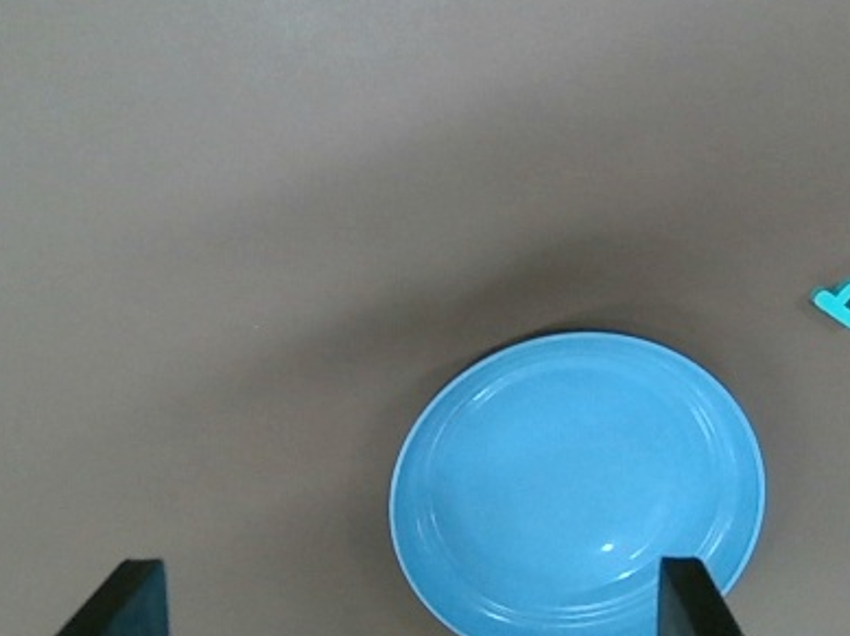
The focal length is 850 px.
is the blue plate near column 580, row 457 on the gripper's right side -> Yes.
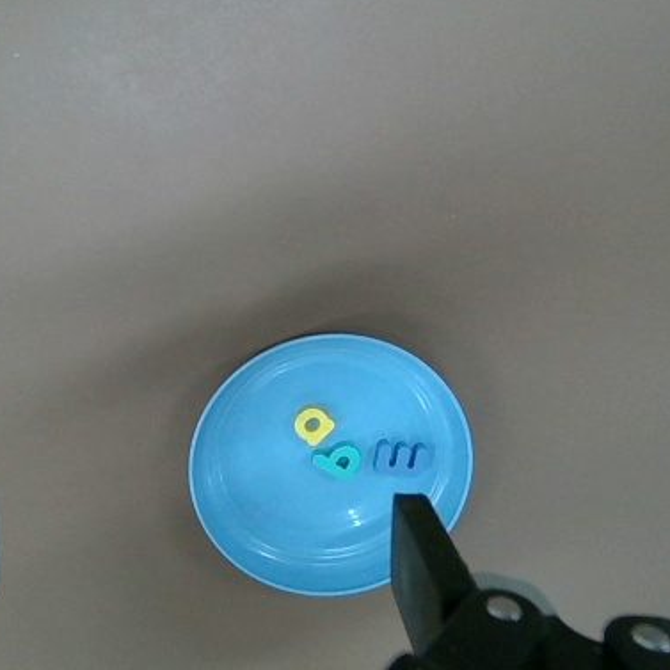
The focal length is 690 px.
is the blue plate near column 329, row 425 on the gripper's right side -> Yes.
